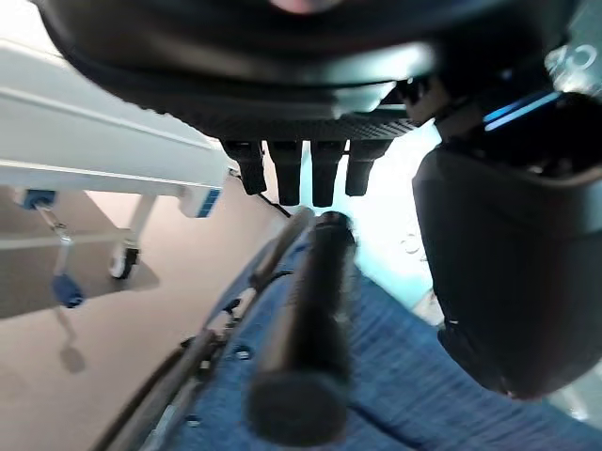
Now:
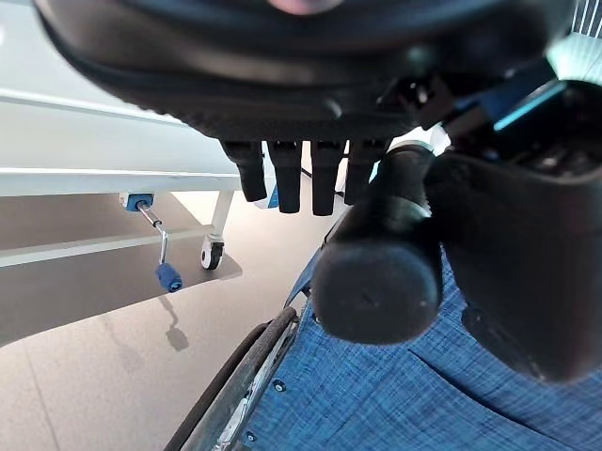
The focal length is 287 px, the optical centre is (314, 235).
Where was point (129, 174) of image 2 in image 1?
[31, 168]
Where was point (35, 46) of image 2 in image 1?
out of view
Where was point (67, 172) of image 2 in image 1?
out of view
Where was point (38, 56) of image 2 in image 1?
out of view
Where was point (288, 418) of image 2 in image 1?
out of view
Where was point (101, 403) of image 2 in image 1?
out of view
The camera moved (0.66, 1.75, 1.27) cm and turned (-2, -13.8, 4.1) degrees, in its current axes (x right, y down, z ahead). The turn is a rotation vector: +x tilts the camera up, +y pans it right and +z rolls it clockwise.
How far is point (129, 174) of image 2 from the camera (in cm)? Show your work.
Same point in image 1: (31, 168)
Lens distortion: small
With the camera's turn undone = (31, 168) rotated by (2, 13.8, -4.1) degrees = (138, 185)
Shift in y = 185 - 174 = 11 px
Pixels from centre = 185 - 235 = -50 px
Depth = (focal length * move down - pixels from centre * move ahead) / shift = (287 * 1.75 - (-50) * 1.27) / 11 = (502.25 - (-63.5)) / 11 = 565.75 / 11 = 51.4 cm
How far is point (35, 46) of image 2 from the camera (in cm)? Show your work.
Same point in image 1: out of view, so can't triangulate
Depth ~ 38.5 cm
